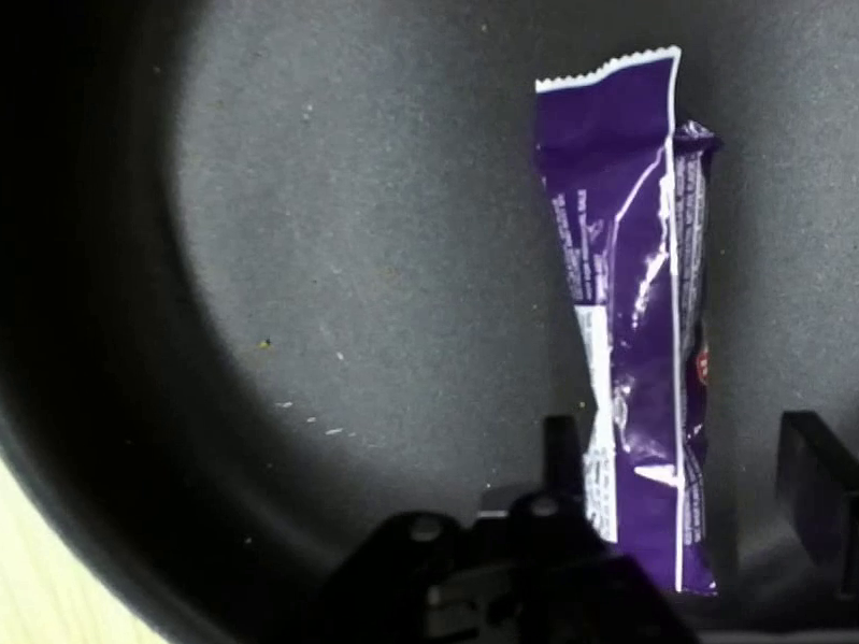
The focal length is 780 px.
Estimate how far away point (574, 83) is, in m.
0.199
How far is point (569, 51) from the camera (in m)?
0.200
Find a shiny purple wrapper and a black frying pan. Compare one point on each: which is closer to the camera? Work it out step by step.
Shiny purple wrapper: pixel (619, 159), depth ≈ 18.7 cm
Black frying pan: pixel (223, 191), depth ≈ 22.3 cm
Compare the depths: 18.7 < 22.3
Closer: shiny purple wrapper
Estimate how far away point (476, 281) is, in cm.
22.4
